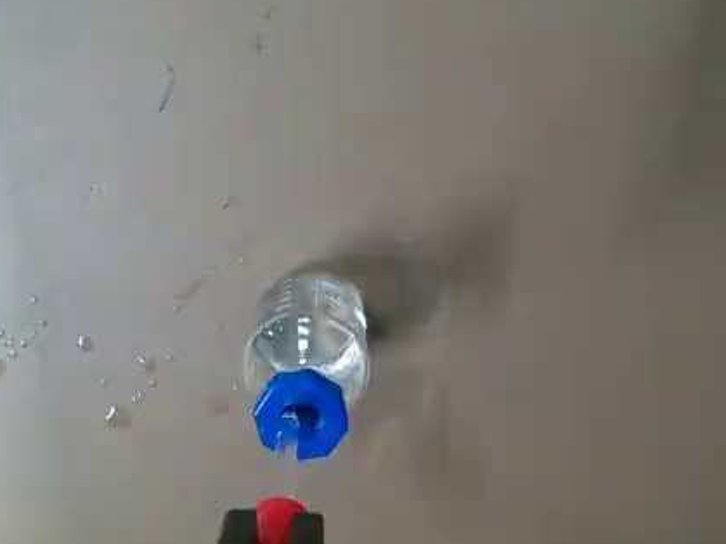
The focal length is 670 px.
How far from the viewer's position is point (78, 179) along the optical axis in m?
0.320

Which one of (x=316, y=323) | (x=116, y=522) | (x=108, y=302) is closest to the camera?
(x=316, y=323)

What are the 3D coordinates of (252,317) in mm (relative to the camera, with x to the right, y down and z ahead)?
(-59, 24, 348)

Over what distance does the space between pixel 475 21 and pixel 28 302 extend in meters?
0.260

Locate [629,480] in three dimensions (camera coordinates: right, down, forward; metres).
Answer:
(0.155, 0.122, 0.395)

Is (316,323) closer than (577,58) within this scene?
Yes

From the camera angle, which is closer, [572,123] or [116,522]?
[572,123]

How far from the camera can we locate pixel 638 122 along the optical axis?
1.077 feet

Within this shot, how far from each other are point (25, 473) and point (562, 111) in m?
0.350

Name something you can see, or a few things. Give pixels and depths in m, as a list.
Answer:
- blue collar (300, 413): 0.251 m

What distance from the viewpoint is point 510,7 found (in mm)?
309

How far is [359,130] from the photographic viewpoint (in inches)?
12.65

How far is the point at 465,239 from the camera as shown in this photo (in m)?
0.342

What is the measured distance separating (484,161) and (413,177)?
0.035 m

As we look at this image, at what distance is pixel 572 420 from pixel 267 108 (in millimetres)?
236

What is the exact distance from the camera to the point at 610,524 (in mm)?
404

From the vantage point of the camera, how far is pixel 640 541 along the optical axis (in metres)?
0.410

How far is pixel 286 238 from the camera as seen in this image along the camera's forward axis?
0.336 meters
